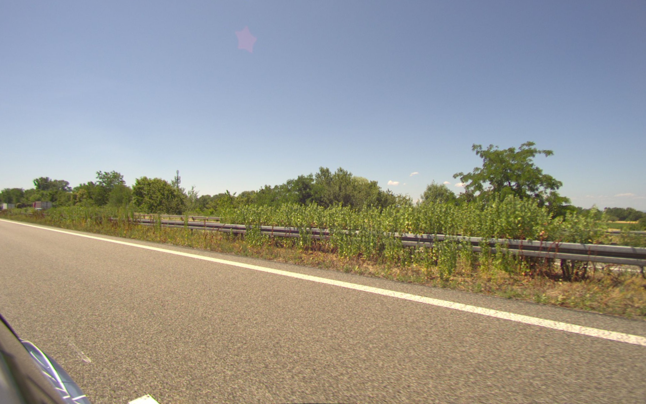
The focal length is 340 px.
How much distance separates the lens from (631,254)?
5490 millimetres

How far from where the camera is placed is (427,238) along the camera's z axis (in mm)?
7707

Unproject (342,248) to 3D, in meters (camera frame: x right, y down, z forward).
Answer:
(0.65, 1.23, 8.96)

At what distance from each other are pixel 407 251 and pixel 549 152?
84.5 feet

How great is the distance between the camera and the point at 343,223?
31.1 ft

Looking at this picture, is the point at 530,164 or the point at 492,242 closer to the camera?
the point at 492,242

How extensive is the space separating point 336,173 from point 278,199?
29.2 ft

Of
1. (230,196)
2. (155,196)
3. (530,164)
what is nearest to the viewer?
(530,164)

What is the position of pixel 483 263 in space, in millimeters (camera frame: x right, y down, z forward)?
(3375, 1248, 6848)

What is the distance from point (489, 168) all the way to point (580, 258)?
24537 mm

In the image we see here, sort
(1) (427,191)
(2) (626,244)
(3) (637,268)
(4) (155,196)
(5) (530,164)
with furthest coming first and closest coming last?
(4) (155,196)
(1) (427,191)
(5) (530,164)
(3) (637,268)
(2) (626,244)

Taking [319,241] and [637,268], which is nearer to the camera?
[637,268]

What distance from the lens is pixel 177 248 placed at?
12.2 meters

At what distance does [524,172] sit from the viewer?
26.8 m

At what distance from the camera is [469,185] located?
2922cm

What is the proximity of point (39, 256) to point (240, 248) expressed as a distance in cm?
601

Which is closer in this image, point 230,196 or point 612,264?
point 612,264

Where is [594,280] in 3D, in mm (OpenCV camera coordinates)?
(4581, 1291, 5567)

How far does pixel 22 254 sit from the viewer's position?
10.8 meters

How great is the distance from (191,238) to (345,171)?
34.0 m

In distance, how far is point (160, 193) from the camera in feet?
246

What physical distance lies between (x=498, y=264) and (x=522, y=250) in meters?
0.50

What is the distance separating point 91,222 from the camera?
23.6 m
